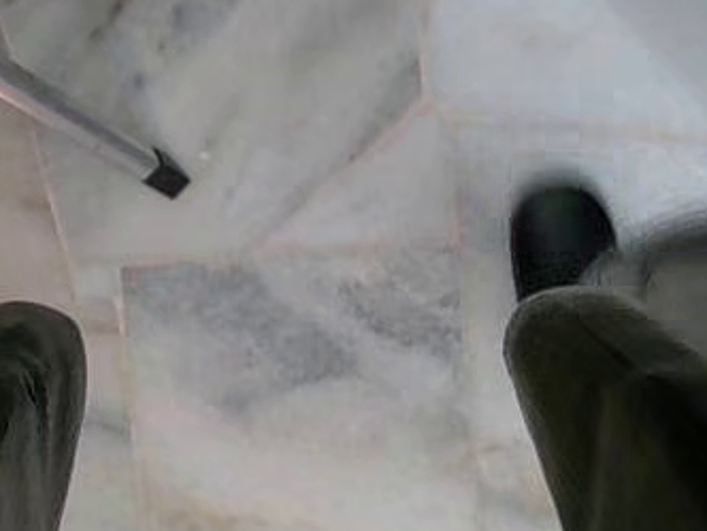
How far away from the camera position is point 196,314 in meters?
0.680

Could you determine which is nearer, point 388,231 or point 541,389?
point 541,389

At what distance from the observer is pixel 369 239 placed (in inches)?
25.69

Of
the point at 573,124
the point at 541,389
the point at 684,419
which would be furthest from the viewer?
the point at 573,124

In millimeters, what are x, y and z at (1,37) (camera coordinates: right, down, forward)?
(-278, -181, 667)

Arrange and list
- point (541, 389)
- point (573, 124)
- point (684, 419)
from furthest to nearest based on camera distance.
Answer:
point (573, 124) > point (541, 389) > point (684, 419)

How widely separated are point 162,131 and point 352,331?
0.692 feet

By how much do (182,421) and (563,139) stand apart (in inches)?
14.17

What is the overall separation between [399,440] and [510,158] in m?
0.225

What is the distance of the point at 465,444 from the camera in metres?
0.668

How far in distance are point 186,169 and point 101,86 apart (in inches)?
3.69

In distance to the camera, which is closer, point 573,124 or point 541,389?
point 541,389

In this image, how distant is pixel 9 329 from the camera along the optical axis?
0.083 meters

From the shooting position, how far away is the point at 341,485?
686 millimetres

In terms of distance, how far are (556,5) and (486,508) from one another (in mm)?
367

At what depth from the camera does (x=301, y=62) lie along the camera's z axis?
64.3 centimetres

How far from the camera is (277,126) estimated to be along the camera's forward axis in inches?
25.64

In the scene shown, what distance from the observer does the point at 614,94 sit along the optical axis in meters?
0.623

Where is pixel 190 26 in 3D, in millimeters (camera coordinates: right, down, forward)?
(-122, -179, 649)

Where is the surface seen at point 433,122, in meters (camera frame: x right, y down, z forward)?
(0.056, -0.101, 0.637)

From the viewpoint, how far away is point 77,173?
675mm

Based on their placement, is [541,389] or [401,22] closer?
[541,389]

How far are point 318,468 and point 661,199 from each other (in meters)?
0.318
